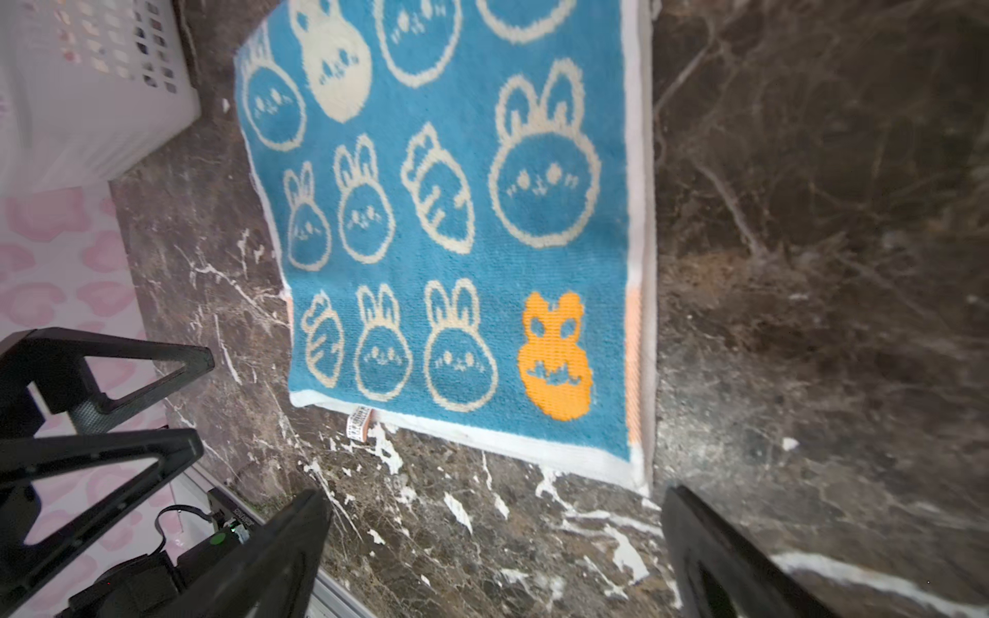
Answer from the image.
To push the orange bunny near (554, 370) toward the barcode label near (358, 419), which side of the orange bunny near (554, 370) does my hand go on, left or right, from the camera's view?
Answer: Right.
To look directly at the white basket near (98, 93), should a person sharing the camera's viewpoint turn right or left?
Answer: Left.
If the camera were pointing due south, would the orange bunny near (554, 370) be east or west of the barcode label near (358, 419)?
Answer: West.
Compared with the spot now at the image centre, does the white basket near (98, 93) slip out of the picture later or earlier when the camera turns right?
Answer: Earlier.
